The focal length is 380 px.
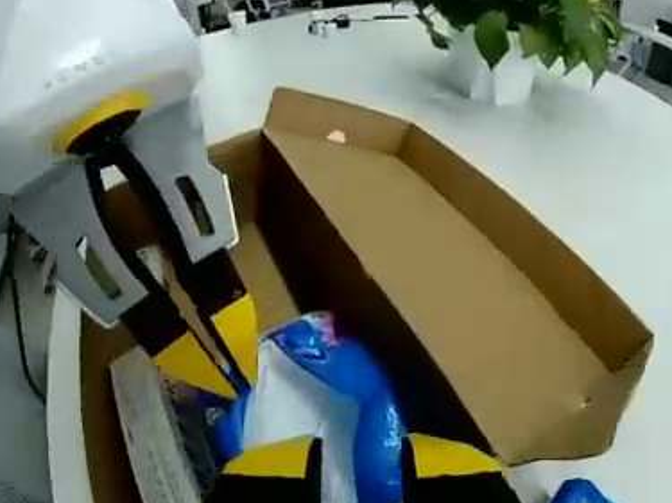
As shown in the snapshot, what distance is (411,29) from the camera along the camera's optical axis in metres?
0.95

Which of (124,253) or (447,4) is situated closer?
(124,253)

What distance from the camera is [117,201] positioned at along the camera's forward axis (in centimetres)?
27.4

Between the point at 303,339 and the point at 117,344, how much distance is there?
121 mm

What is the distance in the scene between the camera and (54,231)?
10.8cm

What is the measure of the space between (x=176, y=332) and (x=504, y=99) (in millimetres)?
566

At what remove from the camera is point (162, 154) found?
0.13m

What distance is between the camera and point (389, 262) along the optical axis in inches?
7.55

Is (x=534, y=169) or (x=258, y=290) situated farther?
(x=534, y=169)

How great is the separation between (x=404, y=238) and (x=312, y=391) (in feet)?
0.34

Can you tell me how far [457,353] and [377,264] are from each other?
6.0cm

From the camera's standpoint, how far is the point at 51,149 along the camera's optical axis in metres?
0.07

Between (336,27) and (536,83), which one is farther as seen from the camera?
(336,27)

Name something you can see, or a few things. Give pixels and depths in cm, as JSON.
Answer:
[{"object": "blue bag", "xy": [344, 421], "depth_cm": 15.9}]

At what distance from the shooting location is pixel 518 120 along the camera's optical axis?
478mm

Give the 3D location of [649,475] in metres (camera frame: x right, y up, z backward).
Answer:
(0.199, -0.141, -0.145)

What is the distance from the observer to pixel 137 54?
6.5cm

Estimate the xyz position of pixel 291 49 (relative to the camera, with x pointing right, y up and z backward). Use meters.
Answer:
(-0.120, 0.515, -0.859)
